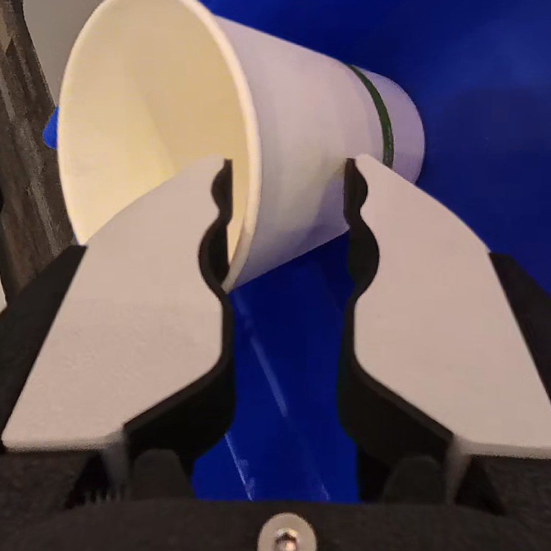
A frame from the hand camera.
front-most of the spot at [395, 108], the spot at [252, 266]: The spot at [252, 266].
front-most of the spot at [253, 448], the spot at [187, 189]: The spot at [187, 189].
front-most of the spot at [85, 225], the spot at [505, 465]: The spot at [505, 465].
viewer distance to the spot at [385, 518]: 6 cm.
